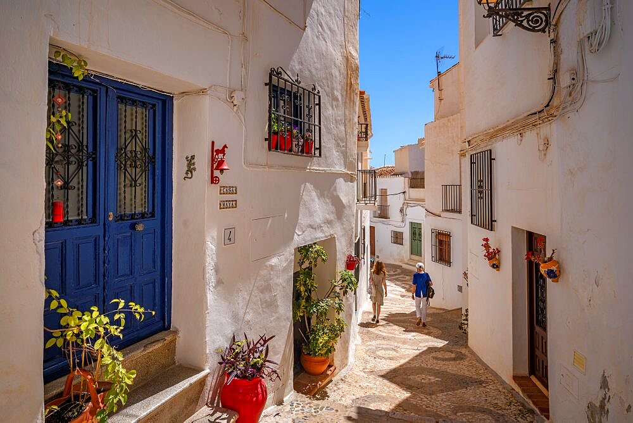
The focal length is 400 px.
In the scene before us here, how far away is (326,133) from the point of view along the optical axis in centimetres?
643

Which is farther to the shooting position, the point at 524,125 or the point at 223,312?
the point at 524,125

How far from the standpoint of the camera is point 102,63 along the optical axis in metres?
2.99

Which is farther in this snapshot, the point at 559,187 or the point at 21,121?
the point at 559,187

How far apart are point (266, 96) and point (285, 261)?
6.73ft

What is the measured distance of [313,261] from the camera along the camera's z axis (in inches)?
233

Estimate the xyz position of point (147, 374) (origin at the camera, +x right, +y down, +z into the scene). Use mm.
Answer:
(-1476, 1421, 3496)

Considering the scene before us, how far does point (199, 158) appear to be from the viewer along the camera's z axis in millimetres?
3770

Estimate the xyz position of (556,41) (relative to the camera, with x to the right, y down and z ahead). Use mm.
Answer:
(2869, -2035, 4801)

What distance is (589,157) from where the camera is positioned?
13.1ft

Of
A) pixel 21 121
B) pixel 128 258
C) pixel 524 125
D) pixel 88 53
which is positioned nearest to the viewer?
pixel 21 121

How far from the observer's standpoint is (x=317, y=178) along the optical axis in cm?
609

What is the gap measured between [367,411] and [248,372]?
81.8 inches

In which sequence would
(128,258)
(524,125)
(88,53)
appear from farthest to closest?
1. (524,125)
2. (128,258)
3. (88,53)

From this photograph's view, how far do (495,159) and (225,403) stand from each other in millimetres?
5678

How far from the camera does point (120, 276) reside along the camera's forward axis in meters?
3.43

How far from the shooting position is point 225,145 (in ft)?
12.7

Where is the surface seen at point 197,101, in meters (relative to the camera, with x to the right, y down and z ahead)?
(-1.12, -1.04, 3.79)

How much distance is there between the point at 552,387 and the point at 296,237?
3.63 meters

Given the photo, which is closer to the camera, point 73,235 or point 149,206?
point 73,235

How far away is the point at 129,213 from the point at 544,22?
5.42 meters

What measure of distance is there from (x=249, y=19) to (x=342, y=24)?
3126mm

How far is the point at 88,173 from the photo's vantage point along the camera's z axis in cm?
314
